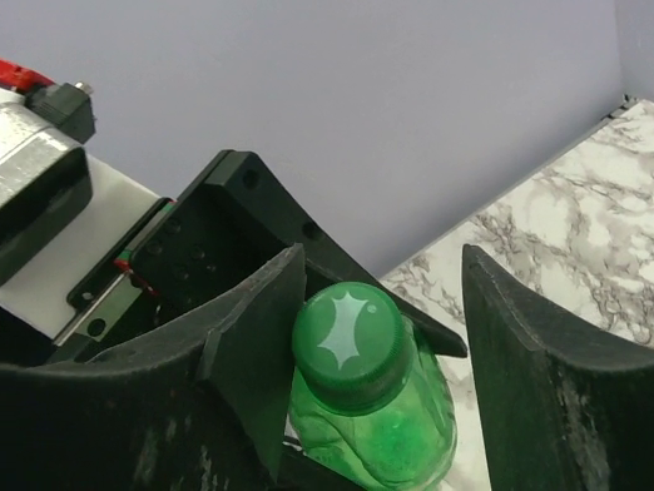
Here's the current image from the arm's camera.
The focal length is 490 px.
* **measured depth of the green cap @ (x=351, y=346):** 118 mm
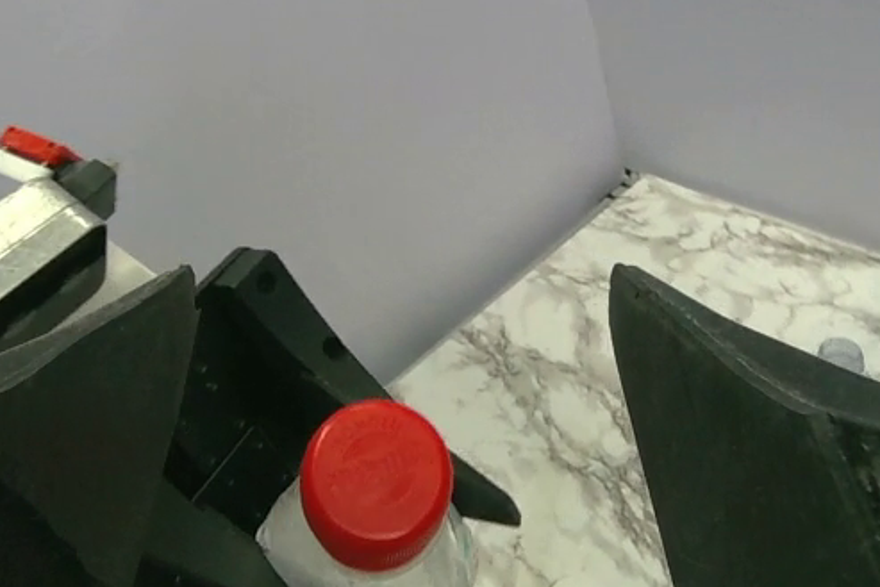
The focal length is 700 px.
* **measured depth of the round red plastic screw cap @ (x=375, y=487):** 141 mm
